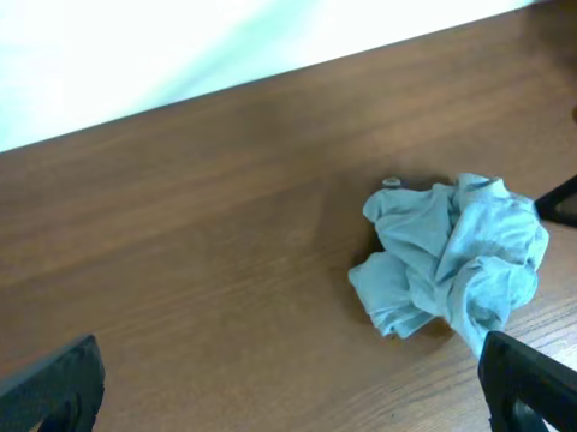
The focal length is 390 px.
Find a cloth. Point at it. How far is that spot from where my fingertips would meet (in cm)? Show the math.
Where the fingertips would meet: at (290, 354), depth ~ 9.5 cm
Cloth: at (463, 234), depth ~ 34.7 cm
Ahead = object depth - fingertip depth = 34.7 - 9.5 = 25.2 cm
Right of the fingertips ~ 15.1 cm
Down from the fingertips ~ -1.8 cm
Total distance = sqrt(ahead**2 + right**2 + down**2) = sqrt(25.2**2 + 15.1**2 + (-1.8)**2) = 29.4 cm
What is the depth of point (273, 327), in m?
0.404
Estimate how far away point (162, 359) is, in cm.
38.3
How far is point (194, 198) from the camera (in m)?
0.435
